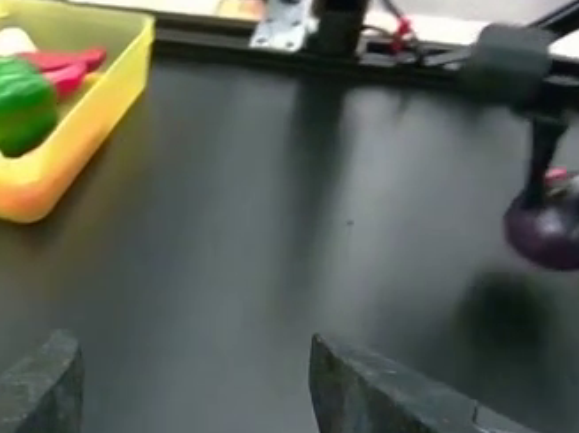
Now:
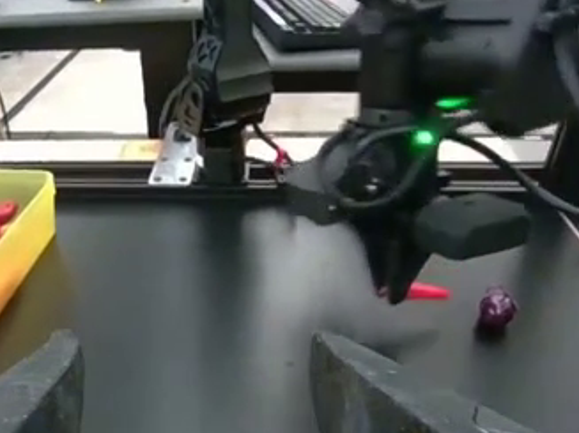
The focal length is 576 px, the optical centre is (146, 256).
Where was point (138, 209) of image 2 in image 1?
[235, 73]
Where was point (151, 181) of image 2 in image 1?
[253, 43]
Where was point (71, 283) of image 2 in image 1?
[160, 143]
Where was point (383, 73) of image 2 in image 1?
out of view
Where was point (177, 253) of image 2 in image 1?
[276, 126]
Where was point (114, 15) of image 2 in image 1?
out of view
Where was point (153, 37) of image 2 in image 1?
out of view
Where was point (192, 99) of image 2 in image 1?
out of view
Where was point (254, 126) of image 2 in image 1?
out of view
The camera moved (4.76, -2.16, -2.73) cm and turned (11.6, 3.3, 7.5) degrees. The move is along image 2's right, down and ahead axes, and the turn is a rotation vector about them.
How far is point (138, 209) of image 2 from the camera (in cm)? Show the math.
Same point in image 1: (235, 73)
Lens distortion: small
Corrected for the turn = (235, 73) rotated by (-11.6, -3.3, -7.5) degrees = (182, 188)
Shift in x = 182 - 138 = 44 px
Pixels from centre = 182 - 146 = 36 px
Depth = (focal length · move right - pixels from centre · move ahead) / shift = (576 · 4.76 - 36 · (-2.73)) / 44 = (2741.76 - (-98.28)) / 44 = 2840.04 / 44 = 64.5 cm
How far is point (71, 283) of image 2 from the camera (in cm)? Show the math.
Same point in image 1: (160, 143)
Lens distortion: small
Corrected for the turn = (160, 143) rotated by (-11.6, -3.3, -7.5) degrees = (120, 262)
Shift in x = 120 - 71 = 49 px
Pixels from centre = 120 - 146 = -26 px
Depth = (focal length · move right - pixels from centre · move ahead) / shift = (576 · 4.76 - (-26) · (-2.73)) / 49 = (2741.76 - 70.98) / 49 = 2670.78 / 49 = 54.5 cm
